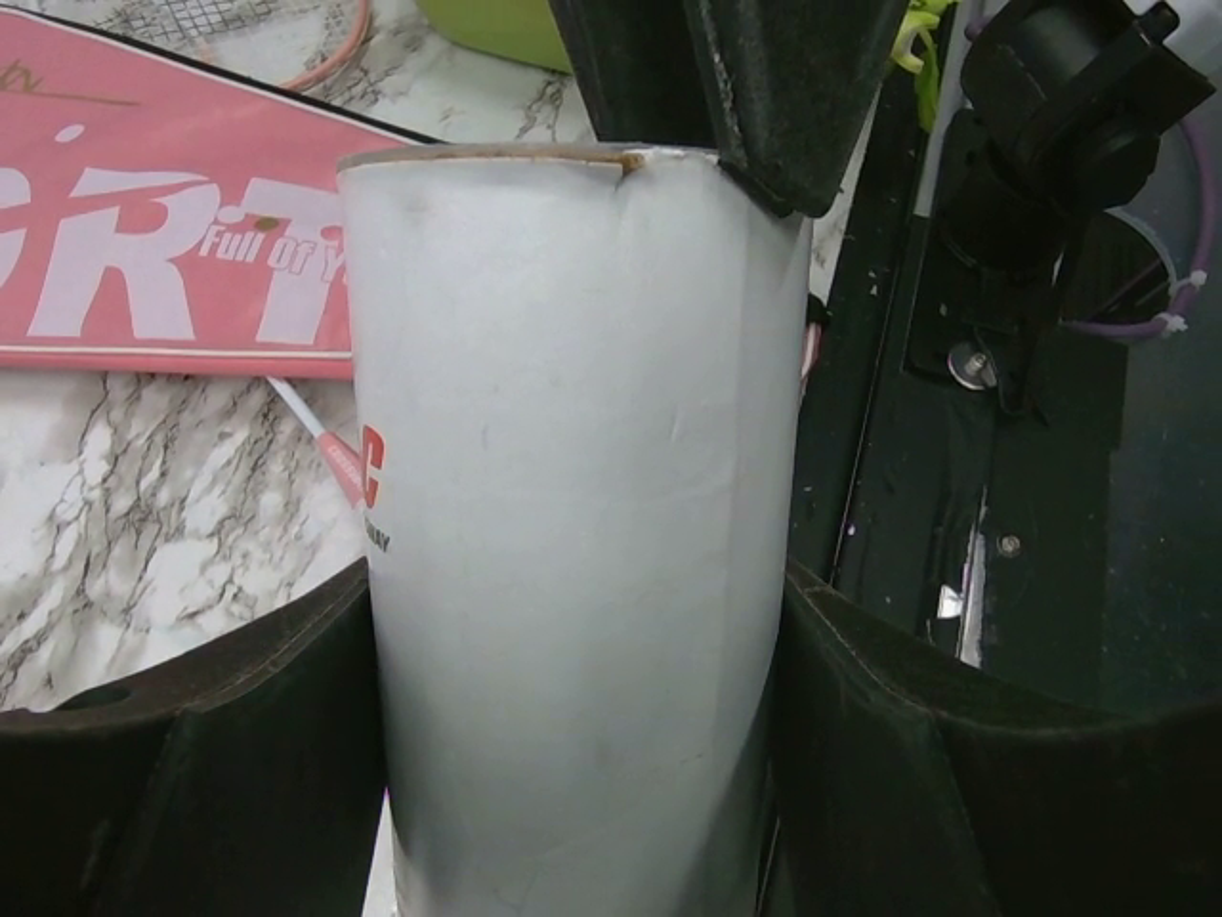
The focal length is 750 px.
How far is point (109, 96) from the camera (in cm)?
41.5
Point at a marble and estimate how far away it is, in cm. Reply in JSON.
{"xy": [172, 507], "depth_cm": 36.1}
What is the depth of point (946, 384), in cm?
39.5
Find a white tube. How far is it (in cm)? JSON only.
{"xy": [579, 316], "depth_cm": 7.9}
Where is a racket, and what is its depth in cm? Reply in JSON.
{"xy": [281, 42], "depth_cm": 49.1}
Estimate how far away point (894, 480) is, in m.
0.375
